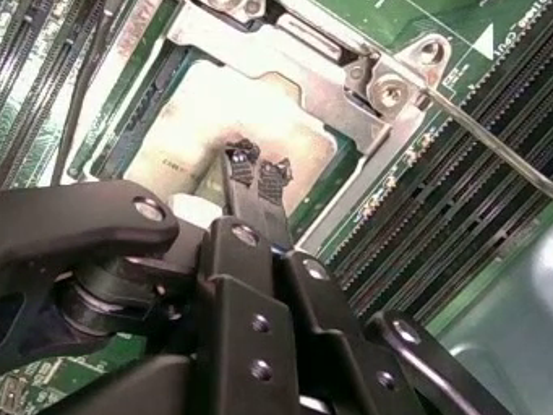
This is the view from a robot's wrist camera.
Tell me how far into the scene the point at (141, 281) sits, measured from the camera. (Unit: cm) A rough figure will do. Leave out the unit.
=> 11
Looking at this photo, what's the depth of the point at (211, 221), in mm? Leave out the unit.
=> 129
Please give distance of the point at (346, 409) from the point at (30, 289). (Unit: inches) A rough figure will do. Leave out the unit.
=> 2
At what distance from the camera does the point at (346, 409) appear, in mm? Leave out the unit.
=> 94
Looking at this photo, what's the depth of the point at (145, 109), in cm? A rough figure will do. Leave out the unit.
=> 15
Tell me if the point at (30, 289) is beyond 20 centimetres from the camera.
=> no
